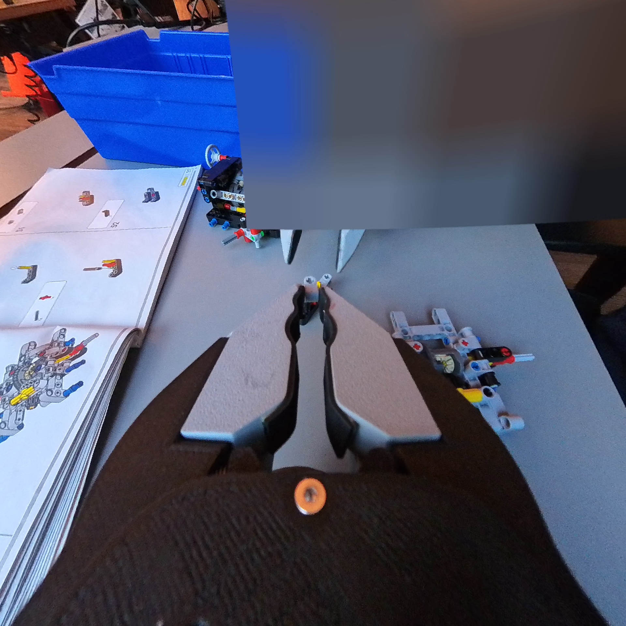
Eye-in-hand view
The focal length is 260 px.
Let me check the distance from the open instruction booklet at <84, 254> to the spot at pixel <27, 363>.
Approximately 12.3 cm.
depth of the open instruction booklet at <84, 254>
Approximately 25.0 cm.
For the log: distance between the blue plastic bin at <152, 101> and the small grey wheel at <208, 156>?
Approximately 9.6 cm.
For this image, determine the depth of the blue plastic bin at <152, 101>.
Approximately 29.3 cm.
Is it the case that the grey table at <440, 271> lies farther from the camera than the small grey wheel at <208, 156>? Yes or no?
No.
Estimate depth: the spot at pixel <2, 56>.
Approximately 121.3 cm.
